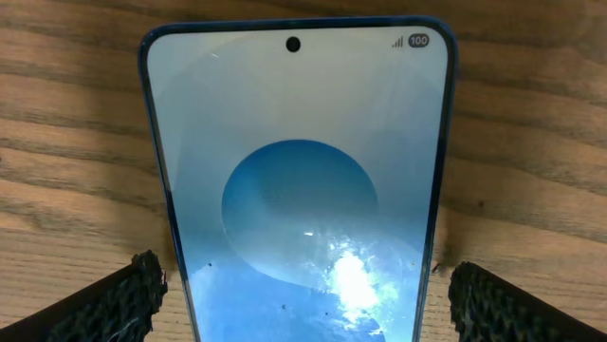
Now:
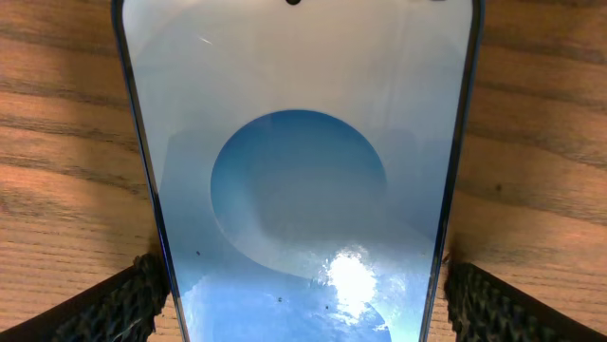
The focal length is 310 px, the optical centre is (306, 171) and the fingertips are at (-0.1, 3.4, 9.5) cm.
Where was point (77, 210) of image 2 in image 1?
[101, 226]
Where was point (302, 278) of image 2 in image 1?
[304, 287]
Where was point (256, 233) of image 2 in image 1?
[261, 246]
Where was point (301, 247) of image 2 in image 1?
[301, 259]
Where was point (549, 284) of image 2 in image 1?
[532, 291]
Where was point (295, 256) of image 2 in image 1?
[296, 266]
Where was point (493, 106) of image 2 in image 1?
[472, 132]
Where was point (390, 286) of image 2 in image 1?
[383, 294]
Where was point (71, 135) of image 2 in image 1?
[98, 160]
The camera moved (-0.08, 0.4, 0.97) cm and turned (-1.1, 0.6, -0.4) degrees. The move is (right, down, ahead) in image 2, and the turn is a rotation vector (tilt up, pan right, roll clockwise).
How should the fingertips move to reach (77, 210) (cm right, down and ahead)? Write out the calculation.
Same point in image 1: (101, 226)
Lens distortion: small
Without the rotation = (101, 226) rotated by (1.1, -0.6, 0.4) degrees = (97, 219)
Disparity in x = 97 - 77 = 20 px
Pixels from centre = 97 - 306 = -209 px
Depth = (focal length · move right - pixels from centre · move ahead) / disparity = (310 · (-0.08) - (-209) · 0.97) / 20 = (-24.8 - (-202.73)) / 20 = 177.93 / 20 = 8.9 cm
Right of the camera = (x - centre x) · depth / focal length = (77 - 306) · 8.9 / 310 = -6.6 cm
Down from the camera = (y - centre y) · depth / focal length = (210 - 171) · 8.9 / 310 = 1.1 cm
Offset = (right, down, depth) - fingertips = (-6.6, 1.1, 8.9) - (-0.1, 3.4, 9.5) = (-6.5, -2.3, -0.6) cm
If I closed now, would that point be between the fingertips? no
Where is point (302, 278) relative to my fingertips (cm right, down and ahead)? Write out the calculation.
Same point in image 1: (304, 287)
Lens distortion: small
Without the rotation = (304, 287) rotated by (1.1, -0.6, 0.4) degrees = (300, 280)
Disparity in x = 300 - 302 = -2 px, too small to triangulate
Depth by eye ≈ 8.4 cm
Right of the camera = (x - centre x) · depth / focal length = (302 - 306) · 8.4 / 310 = -0.1 cm
Down from the camera = (y - centre y) · depth / focal length = (278 - 171) · 8.4 / 310 = 2.9 cm
Offset = (right, down, depth) - fingertips = (-0.1, 2.9, 8.4) - (-0.1, 3.4, 9.5) = (0.0, -0.5, -1.1) cm
If I closed now, would that point be between the fingertips? yes
